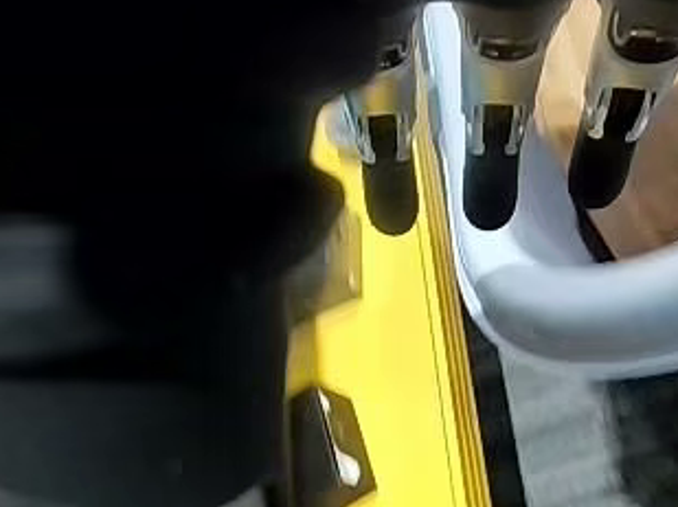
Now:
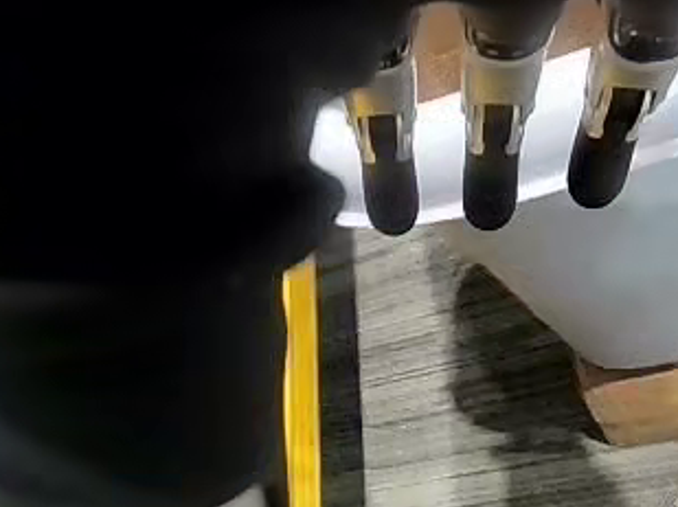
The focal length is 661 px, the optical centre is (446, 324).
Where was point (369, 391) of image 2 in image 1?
[530, 475]
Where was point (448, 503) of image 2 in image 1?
out of view
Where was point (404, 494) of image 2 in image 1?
out of view
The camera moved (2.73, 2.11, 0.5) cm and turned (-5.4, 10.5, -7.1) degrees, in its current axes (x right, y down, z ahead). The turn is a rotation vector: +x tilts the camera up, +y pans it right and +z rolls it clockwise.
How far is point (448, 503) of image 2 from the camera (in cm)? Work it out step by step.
Match in image 1: out of view, so can't triangulate
Estimated depth ≈ 64.5 cm
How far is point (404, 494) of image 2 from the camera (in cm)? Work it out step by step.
Match in image 1: out of view, so can't triangulate
Estimated depth ≈ 66.3 cm
